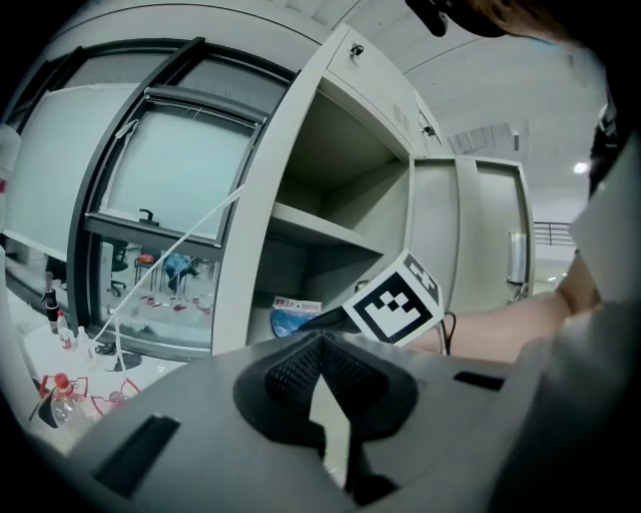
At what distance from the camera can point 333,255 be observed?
1.570ft

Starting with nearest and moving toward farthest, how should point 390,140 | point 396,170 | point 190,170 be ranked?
point 390,140 < point 396,170 < point 190,170

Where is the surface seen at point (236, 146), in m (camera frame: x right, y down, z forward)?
(-0.488, -0.643, 0.701)

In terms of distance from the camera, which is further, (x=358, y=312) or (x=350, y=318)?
(x=350, y=318)

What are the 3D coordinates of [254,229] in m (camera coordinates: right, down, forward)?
(-0.058, -0.024, 0.126)

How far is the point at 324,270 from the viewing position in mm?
505

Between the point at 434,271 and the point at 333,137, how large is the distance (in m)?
0.348

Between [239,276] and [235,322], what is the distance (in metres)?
0.043

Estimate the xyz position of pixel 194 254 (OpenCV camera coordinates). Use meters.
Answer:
(-0.622, -0.008, 0.623)

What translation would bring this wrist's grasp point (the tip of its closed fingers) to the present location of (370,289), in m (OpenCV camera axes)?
(0.036, -0.025, 0.018)

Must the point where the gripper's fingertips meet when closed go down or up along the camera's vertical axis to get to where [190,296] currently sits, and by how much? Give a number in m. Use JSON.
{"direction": "down", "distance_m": 0.224}

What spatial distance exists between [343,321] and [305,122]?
37.6 centimetres

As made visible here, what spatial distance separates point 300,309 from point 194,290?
3.157 ft

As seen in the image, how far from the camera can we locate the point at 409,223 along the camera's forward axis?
267 millimetres

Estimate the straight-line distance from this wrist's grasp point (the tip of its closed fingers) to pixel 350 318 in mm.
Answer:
83

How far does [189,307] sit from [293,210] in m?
1.177

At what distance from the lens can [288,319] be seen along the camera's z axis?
0.317 m

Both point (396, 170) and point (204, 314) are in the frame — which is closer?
point (396, 170)

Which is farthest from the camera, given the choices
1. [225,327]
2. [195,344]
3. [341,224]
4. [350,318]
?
[195,344]

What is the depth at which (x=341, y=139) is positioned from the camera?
288 millimetres

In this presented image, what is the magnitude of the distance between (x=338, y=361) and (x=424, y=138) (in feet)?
1.876

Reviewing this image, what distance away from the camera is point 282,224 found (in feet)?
0.787

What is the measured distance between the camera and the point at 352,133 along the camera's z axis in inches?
10.25

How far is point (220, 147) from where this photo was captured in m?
0.659

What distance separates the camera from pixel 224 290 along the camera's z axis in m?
0.115

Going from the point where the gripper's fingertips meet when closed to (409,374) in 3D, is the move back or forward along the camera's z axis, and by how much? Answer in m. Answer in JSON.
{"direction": "back", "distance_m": 0.062}

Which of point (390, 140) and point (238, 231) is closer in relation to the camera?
point (238, 231)
